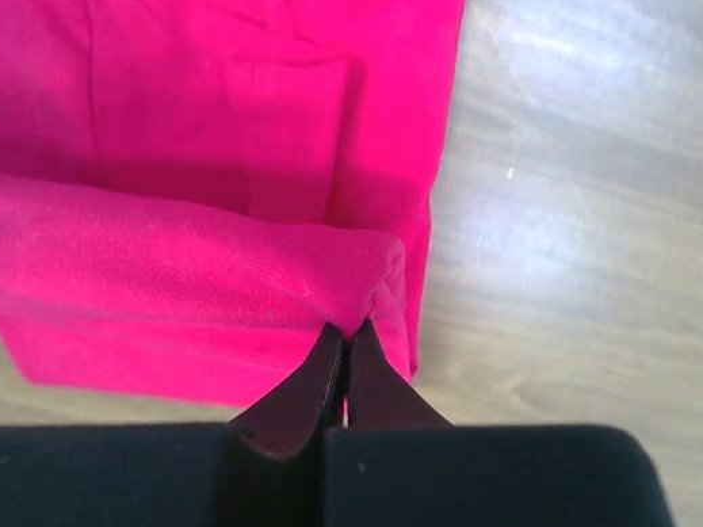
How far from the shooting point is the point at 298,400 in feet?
0.29

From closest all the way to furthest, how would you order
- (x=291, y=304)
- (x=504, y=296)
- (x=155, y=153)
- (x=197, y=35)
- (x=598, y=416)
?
(x=291, y=304) < (x=197, y=35) < (x=155, y=153) < (x=504, y=296) < (x=598, y=416)

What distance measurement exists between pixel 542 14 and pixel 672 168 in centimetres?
9.6

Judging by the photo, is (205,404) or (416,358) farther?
(205,404)

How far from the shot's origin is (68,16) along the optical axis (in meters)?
0.24

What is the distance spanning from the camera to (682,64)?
224 millimetres

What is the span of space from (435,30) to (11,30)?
186 millimetres

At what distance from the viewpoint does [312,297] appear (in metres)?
0.14

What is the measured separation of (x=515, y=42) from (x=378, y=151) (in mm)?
75

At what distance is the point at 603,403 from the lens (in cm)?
30.8

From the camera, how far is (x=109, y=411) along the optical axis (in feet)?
1.13

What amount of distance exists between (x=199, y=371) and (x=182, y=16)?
18.1cm

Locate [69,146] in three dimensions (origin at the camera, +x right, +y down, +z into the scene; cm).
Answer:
(-13.5, -5.6, 26.0)

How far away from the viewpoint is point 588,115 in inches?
9.36

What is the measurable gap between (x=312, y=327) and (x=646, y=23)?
193 mm

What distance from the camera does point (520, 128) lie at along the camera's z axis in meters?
0.24

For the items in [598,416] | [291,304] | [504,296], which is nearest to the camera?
[291,304]

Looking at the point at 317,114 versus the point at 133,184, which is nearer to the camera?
the point at 317,114

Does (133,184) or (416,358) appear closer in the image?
(133,184)

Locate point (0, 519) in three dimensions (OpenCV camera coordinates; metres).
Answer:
(-0.020, 0.015, 0.032)

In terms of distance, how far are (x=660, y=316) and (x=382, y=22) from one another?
208mm

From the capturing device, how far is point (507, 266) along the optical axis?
0.28 meters

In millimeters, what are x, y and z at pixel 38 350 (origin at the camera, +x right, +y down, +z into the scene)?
(-178, 49, 309)
